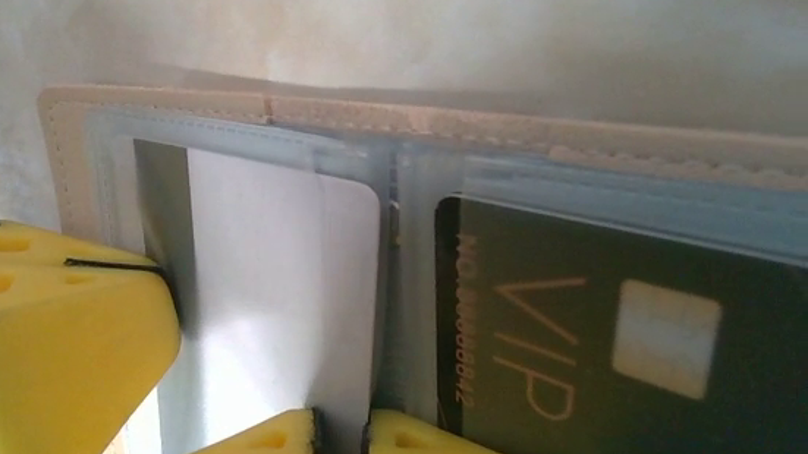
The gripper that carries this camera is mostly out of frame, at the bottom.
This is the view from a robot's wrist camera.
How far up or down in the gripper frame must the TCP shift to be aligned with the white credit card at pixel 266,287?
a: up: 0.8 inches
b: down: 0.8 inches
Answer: a
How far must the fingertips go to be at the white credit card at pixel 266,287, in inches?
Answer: 1.1 inches.
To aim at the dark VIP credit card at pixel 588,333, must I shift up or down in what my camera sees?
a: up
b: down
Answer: a
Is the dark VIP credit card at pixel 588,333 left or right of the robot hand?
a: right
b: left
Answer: a
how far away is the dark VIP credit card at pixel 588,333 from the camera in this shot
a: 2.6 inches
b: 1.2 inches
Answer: a
